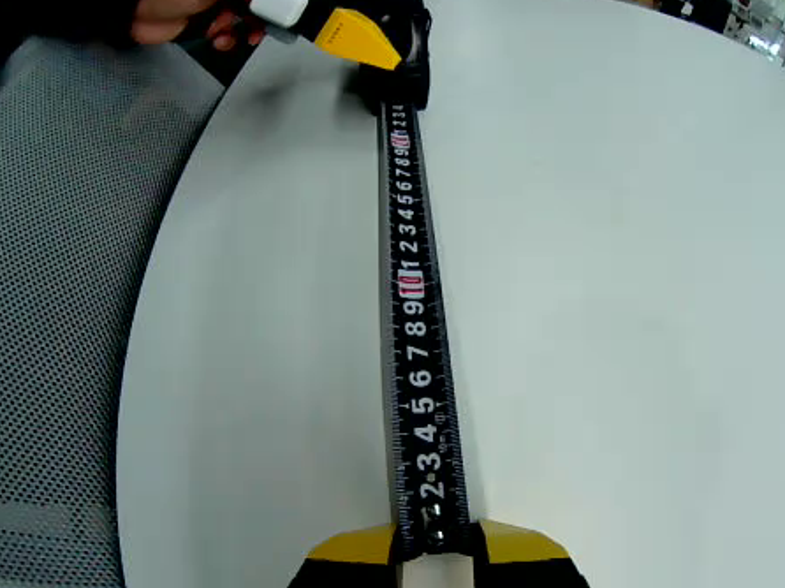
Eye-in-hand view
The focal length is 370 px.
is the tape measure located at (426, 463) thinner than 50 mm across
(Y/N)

Y

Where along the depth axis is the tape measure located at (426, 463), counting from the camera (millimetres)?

~115 mm

